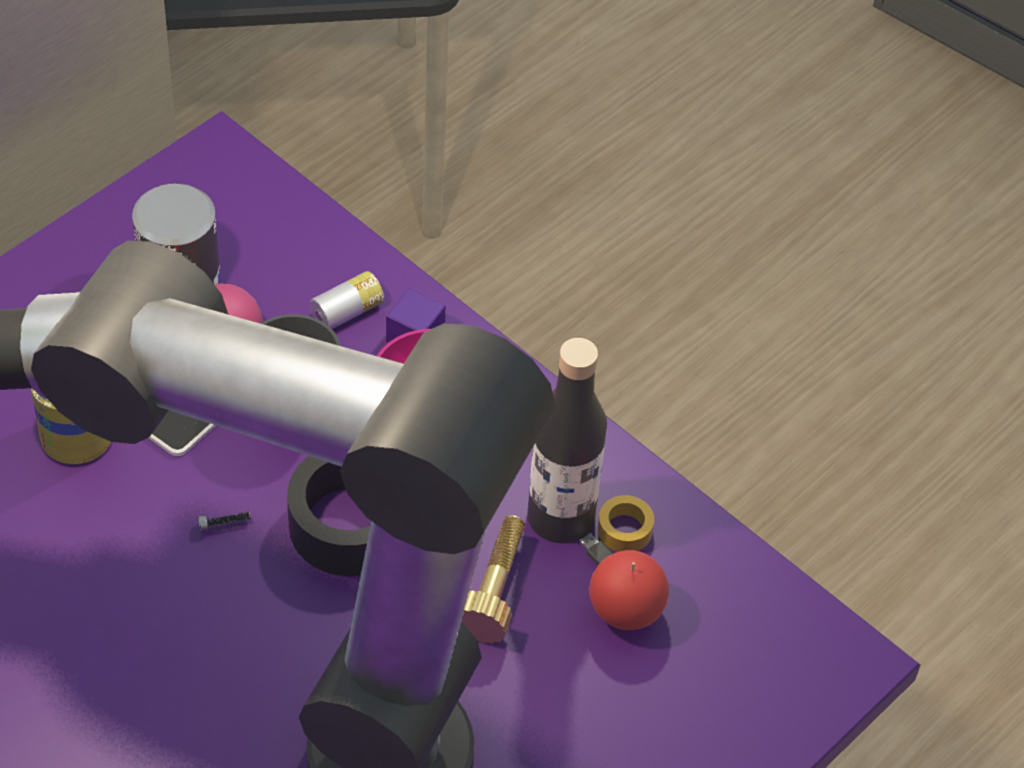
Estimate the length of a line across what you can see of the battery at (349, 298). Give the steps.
Actual size: about 6.8 cm
Opposite edges: (314, 317), (379, 284)
Apparent size = sqrt((379 - 314)^2 + (317 - 284)^2) = 73 px
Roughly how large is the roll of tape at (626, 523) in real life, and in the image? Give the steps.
Actual size: about 4.8 cm
Opposite edges: (598, 523), (653, 523)
Apparent size = 653 - 598 = 55 px
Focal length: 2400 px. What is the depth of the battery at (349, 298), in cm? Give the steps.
Depth = focal length * actual size / apparent size = 2400 * 6.8 / 73 = 223.6 cm
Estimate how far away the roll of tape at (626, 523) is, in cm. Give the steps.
Depth = focal length * actual size / apparent size = 2400 * 4.8 / 55 = 209.5 cm
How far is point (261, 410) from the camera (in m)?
1.636
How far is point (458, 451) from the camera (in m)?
1.515
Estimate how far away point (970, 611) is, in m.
3.046
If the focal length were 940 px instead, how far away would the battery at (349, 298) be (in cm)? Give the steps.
Depth = focal length * actual size / apparent size = 940 * 6.8 / 73 = 87.6 cm
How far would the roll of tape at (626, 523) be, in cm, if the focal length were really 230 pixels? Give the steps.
Depth = focal length * actual size / apparent size = 230 * 4.8 / 55 = 20.1 cm
